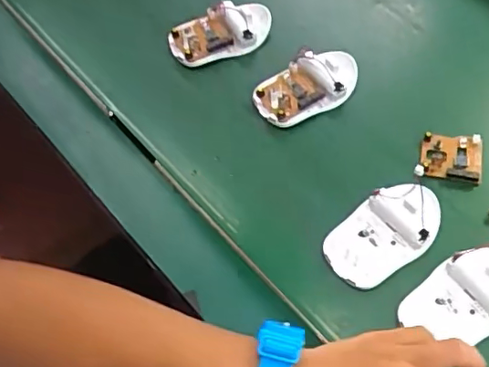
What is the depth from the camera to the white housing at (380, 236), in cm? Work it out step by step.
Opposite edges: (338, 277), (432, 191)
True span across the line of sight: about 9.7 cm
Span in pixels = sqrt((432 - 338)^2 + (277 - 191)^2) = 127 px
Focal length: about 570 px
Depth = focal length * true span / span in pixels = 570 * 9.7 / 127 = 43.5 cm
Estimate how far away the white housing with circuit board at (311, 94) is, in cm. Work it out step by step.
Opposite edges: (259, 115), (354, 58)
True span across the line of sight: about 9.8 cm
Span in pixels = sqrt((354 - 259)^2 + (115 - 58)^2) = 111 px
Depth = focal length * true span / span in pixels = 570 * 9.8 / 111 = 50.3 cm
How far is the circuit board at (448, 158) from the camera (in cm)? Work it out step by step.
Opposite edges: (414, 168), (482, 168)
True span across the line of sight: about 5.7 cm
Span in pixels = 482 - 414 = 68 px
Depth = focal length * true span / span in pixels = 570 * 5.7 / 68 = 47.8 cm
